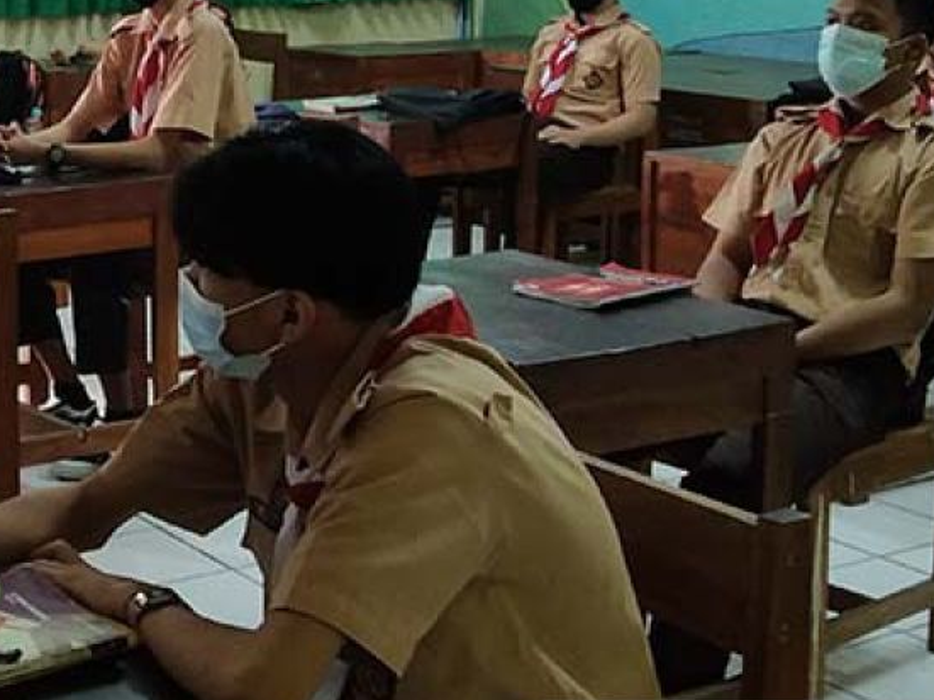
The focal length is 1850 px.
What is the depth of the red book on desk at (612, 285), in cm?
291.0
